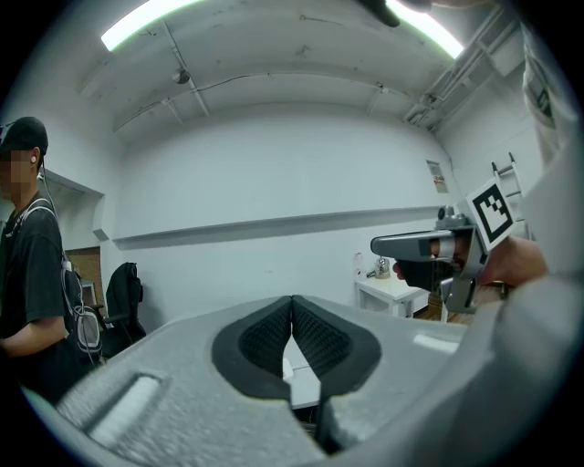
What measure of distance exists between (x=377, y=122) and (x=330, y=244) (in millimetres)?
1939

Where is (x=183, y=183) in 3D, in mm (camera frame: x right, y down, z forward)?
(-1180, -526, 1251)

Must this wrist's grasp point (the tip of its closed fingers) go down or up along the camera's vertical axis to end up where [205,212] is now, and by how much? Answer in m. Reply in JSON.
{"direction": "up", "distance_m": 0.243}

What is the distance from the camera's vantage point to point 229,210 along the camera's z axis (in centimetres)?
124.0

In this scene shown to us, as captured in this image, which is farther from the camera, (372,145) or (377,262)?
(372,145)

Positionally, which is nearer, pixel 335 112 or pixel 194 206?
pixel 194 206

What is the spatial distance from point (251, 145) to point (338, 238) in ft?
4.54

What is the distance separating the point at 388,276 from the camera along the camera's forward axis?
1.20 m

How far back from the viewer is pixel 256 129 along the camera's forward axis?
137.0 cm

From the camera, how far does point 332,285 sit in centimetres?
133.8

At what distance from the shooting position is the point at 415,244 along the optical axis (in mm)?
117

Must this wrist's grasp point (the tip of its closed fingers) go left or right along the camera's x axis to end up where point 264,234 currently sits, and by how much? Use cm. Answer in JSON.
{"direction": "left", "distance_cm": 27.9}

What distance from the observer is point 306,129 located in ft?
4.60

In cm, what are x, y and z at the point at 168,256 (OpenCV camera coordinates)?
(-145.2, 30.4, 130.1)

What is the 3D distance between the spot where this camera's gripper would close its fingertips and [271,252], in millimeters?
1276

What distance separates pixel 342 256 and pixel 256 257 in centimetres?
88.7

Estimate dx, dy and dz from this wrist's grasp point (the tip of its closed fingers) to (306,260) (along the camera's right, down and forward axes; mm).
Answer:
(146, 242, 1252)

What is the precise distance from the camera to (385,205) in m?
1.33

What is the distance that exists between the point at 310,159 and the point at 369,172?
689mm

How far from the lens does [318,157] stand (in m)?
1.36

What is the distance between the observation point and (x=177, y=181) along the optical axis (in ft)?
4.10

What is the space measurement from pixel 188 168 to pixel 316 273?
6.002 ft

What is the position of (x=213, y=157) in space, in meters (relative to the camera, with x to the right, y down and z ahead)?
(-0.863, -0.824, 1.302)

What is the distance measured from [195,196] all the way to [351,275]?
1.84 meters
